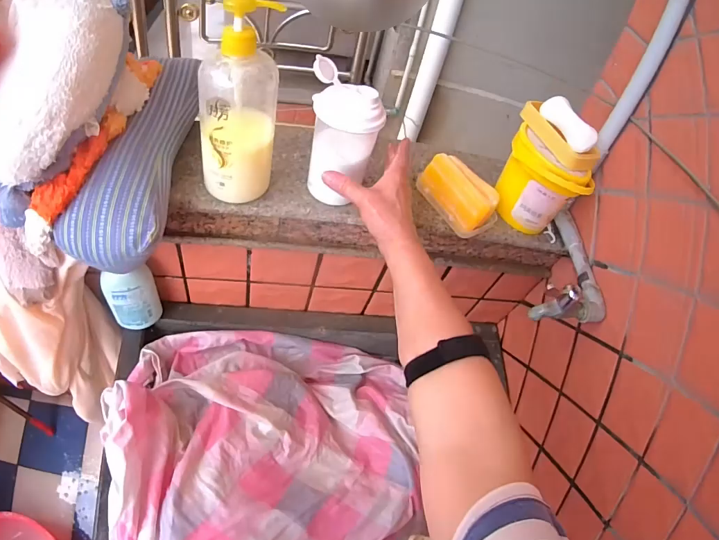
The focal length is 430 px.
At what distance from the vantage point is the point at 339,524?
23.32 inches

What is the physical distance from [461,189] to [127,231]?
1.371 ft

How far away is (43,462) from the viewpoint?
0.99 m

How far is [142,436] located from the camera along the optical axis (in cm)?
47.6

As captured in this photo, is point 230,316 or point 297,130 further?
point 230,316

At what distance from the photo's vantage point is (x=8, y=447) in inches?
37.21

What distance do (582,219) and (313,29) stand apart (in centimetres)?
120.5

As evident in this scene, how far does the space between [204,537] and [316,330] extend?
0.40m

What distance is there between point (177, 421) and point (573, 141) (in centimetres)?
68.5

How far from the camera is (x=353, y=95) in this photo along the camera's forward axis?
17.32 inches

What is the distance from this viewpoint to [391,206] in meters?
0.45

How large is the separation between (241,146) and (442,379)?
12.59 inches

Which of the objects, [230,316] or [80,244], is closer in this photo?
[80,244]

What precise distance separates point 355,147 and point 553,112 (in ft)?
0.94

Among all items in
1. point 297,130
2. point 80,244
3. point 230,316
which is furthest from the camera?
point 230,316

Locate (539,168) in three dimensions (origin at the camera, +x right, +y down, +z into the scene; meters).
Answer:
(0.245, -0.133, 0.520)

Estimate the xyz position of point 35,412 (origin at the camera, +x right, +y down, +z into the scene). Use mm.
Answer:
(-1067, 480, 1065)

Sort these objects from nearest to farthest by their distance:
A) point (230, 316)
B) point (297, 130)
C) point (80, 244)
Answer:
point (80, 244), point (297, 130), point (230, 316)

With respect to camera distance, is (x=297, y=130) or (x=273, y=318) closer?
(x=297, y=130)

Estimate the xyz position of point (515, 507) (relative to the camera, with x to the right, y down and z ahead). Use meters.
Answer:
(0.114, 0.151, 0.240)

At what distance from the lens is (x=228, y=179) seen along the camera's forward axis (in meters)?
0.47

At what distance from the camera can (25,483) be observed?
94.1 cm

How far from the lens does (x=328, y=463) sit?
66.0 centimetres
